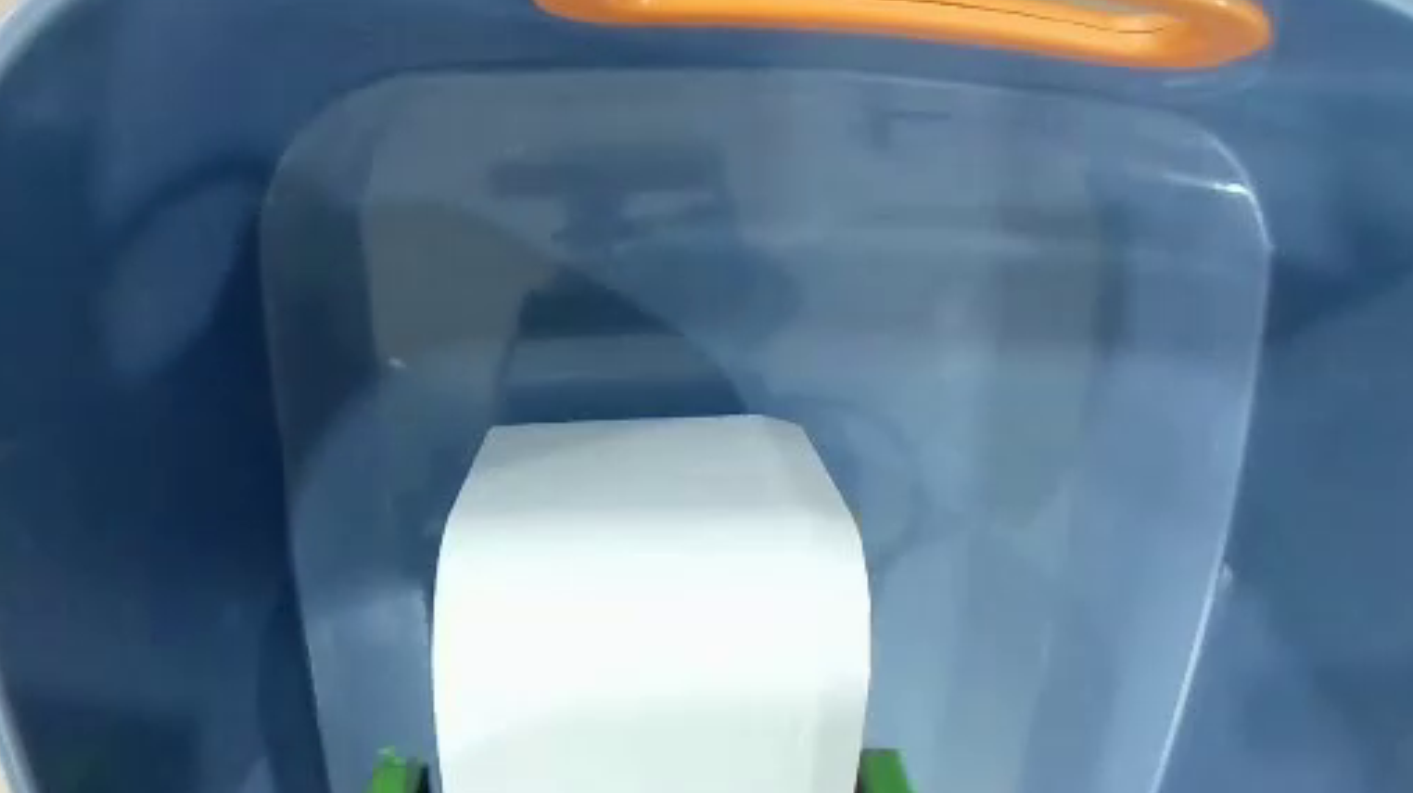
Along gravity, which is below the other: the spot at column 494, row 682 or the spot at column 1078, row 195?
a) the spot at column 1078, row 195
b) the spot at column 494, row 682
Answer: a
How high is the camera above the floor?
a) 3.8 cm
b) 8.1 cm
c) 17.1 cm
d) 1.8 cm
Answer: c
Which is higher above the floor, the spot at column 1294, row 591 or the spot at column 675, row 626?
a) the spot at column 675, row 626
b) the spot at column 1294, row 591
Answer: a
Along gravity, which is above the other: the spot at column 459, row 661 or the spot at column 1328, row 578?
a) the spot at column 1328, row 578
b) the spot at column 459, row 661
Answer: b
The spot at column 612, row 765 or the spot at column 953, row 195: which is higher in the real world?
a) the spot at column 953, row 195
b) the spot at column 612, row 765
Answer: b
